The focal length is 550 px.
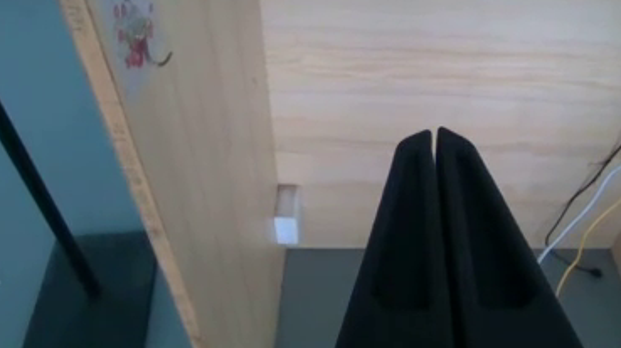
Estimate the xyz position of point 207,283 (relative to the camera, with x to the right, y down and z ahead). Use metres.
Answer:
(-0.096, 0.105, 0.561)

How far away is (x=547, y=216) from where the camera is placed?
1.130 meters

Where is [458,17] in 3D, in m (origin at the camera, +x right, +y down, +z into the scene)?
(0.218, -0.230, 0.805)

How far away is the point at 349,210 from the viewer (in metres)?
1.128

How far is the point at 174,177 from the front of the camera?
443mm

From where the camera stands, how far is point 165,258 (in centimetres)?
45.2

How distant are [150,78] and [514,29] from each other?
614 millimetres

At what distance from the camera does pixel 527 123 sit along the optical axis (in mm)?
948

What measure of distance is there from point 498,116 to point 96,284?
82.9 centimetres

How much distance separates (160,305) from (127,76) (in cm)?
87.9

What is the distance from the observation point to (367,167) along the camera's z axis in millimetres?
1037

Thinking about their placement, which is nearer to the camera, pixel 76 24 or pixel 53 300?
pixel 76 24

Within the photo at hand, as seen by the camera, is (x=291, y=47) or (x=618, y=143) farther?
(x=618, y=143)

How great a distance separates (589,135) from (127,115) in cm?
86.3

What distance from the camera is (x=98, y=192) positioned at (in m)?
1.334

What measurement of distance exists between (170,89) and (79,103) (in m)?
1.189

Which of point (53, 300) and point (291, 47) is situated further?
point (53, 300)

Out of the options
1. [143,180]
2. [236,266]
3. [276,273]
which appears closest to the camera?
[143,180]

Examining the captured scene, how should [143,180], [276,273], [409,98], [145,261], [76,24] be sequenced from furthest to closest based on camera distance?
1. [145,261]
2. [276,273]
3. [409,98]
4. [143,180]
5. [76,24]

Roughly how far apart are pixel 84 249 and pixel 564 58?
1001 mm

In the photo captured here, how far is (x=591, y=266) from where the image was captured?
1.152 meters

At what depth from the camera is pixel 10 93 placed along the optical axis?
5.026 feet

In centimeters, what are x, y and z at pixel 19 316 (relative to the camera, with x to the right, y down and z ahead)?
(-53.4, 26.7, 114.5)
